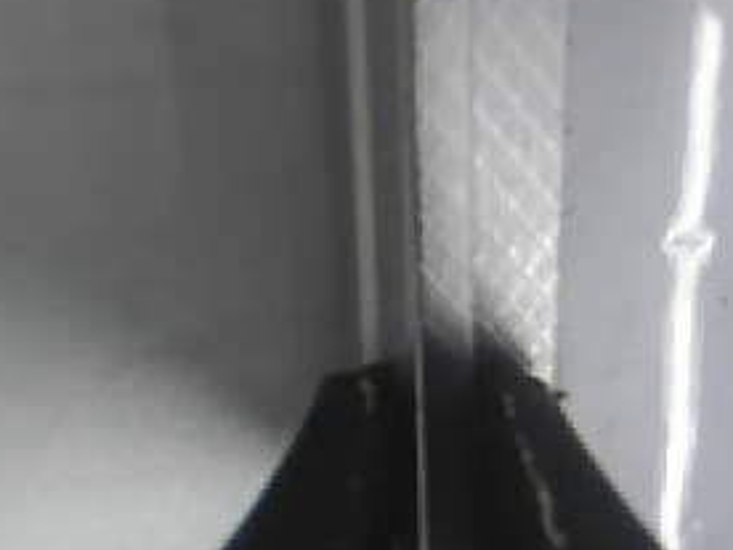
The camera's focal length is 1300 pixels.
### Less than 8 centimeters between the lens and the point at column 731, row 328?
No

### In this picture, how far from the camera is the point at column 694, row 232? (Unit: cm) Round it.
Approximately 13 centimeters.

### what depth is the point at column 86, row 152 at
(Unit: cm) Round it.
It's about 10 centimeters away.

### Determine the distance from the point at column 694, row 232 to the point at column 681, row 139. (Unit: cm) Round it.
1 centimeter

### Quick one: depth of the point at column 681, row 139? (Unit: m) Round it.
Maybe 0.12 meters.

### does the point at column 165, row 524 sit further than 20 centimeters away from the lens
No

